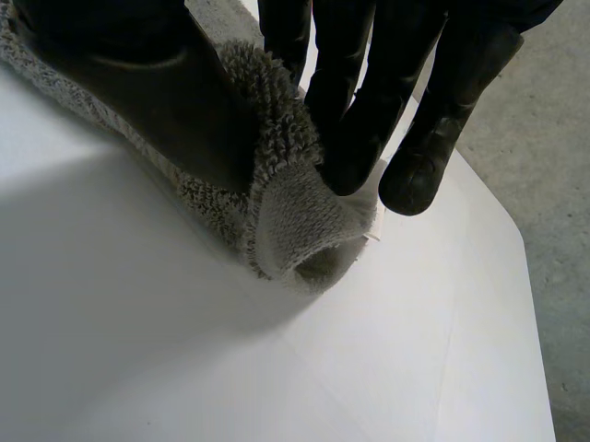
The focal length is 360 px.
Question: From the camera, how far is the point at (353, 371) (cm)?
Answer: From the lens, the point at (353, 371) is about 15.9 cm away.

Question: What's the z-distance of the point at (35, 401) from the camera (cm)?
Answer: The distance from the camera to the point at (35, 401) comes out to 8.9 cm.

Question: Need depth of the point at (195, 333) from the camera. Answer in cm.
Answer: In camera coordinates, the point at (195, 333) has a depth of 12.1 cm.

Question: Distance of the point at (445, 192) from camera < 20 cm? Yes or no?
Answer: No.

